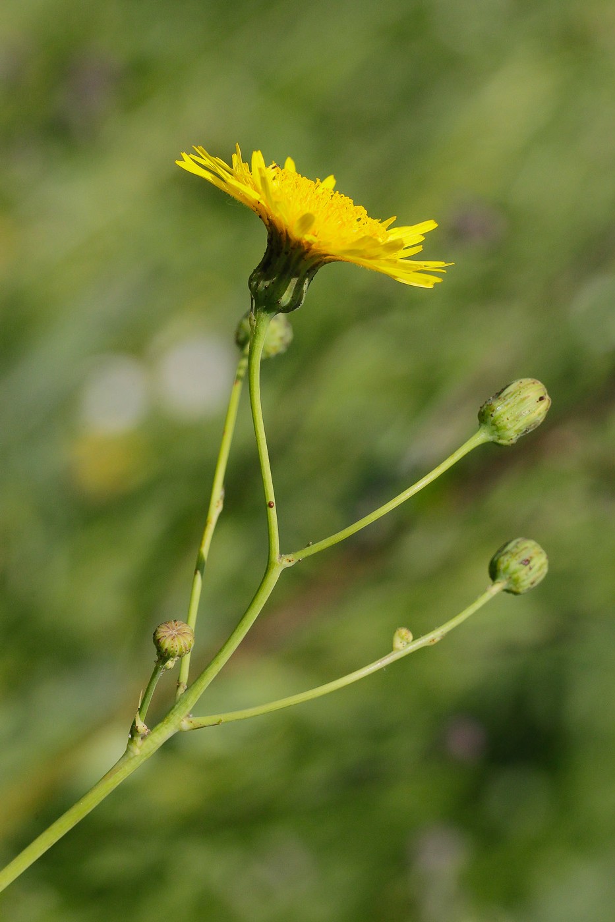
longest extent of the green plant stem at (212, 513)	1.5 inches
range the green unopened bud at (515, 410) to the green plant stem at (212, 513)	1.4 inches
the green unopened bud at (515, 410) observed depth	5.6 inches
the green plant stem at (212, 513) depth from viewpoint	5.6 inches
